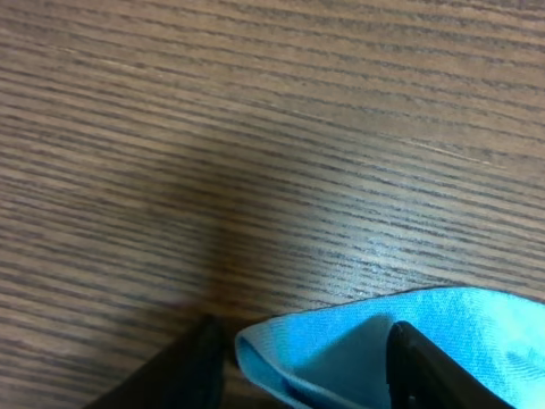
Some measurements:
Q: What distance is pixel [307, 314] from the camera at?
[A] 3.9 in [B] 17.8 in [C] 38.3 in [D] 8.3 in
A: A
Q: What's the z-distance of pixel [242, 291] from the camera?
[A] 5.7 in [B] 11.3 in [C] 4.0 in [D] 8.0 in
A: C
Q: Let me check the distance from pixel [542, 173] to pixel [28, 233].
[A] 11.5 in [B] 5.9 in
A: B
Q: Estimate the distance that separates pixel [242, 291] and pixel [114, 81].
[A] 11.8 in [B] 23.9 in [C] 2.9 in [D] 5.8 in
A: C
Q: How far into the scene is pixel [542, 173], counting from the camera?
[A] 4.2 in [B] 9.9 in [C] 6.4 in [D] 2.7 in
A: A
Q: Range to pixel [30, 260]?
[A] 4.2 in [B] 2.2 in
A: A
